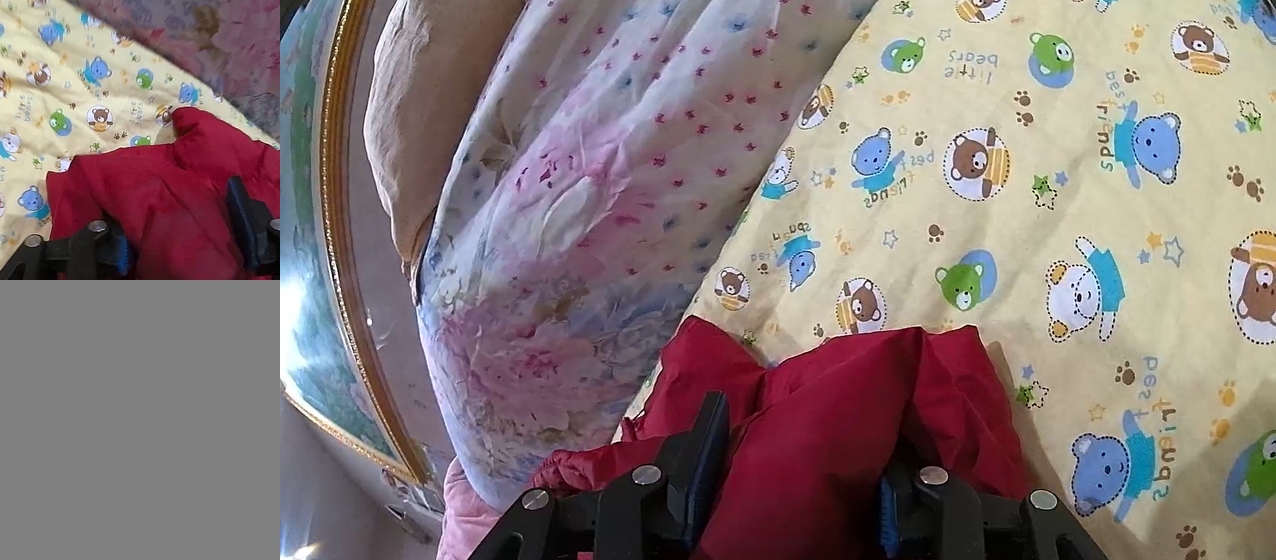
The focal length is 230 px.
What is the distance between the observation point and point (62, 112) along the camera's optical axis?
0.924 feet

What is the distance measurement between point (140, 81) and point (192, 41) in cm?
10.5

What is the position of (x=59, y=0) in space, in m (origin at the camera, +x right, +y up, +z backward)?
(-0.131, 0.198, -0.283)

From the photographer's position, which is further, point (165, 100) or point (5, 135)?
point (165, 100)

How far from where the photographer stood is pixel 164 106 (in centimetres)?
34.5

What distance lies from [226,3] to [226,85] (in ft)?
0.523

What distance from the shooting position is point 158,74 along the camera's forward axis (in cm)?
33.8

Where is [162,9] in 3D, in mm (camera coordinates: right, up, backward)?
(26, 186, -293)

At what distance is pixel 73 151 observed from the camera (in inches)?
11.12

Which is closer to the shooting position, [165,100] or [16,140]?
[16,140]

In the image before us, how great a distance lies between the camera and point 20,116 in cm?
25.5

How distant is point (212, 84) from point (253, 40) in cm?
11.1

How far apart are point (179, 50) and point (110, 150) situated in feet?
0.621

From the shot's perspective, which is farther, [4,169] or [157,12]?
[157,12]

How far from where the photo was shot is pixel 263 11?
26.7 cm

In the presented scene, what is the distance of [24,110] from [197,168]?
0.780 feet

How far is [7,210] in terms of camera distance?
0.209 metres

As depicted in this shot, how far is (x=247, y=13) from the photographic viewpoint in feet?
0.903

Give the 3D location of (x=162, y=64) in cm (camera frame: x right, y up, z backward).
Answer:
(3.2, 11.7, -34.5)

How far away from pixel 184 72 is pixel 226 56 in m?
0.076

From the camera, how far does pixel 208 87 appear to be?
15.14 inches
